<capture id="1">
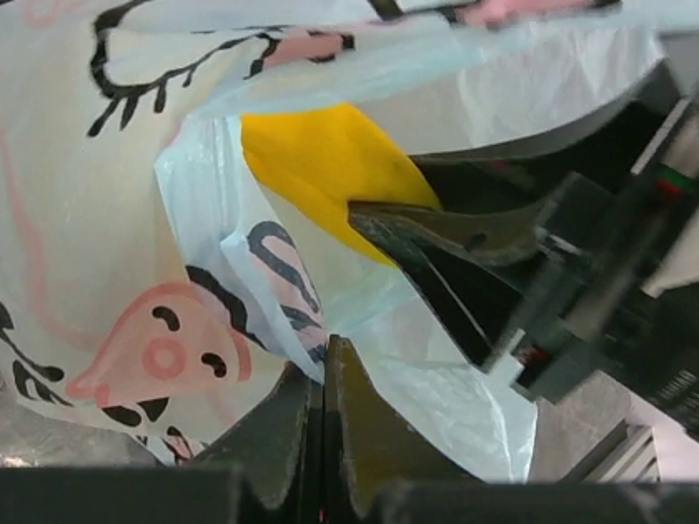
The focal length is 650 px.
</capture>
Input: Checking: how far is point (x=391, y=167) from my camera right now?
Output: 9.6 inches
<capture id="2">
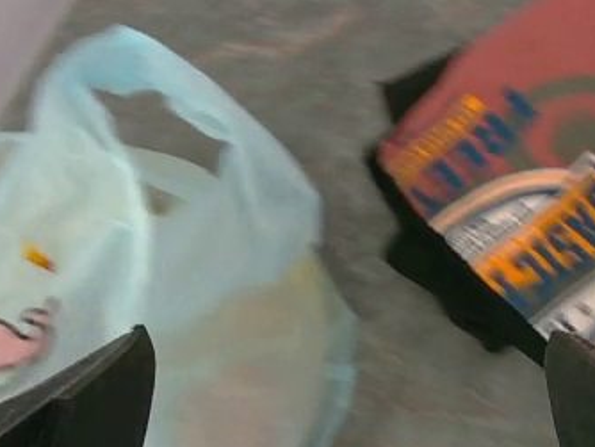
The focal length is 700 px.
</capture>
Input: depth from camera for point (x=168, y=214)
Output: 11.2 inches
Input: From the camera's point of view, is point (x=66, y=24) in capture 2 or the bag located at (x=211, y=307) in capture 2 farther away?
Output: Point (x=66, y=24) in capture 2
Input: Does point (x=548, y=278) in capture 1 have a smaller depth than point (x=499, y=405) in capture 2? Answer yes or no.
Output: Yes
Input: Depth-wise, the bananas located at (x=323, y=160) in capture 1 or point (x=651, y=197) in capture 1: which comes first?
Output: Point (x=651, y=197) in capture 1
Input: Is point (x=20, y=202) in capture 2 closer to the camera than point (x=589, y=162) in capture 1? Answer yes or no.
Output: No
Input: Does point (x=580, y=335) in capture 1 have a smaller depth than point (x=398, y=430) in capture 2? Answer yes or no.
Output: Yes
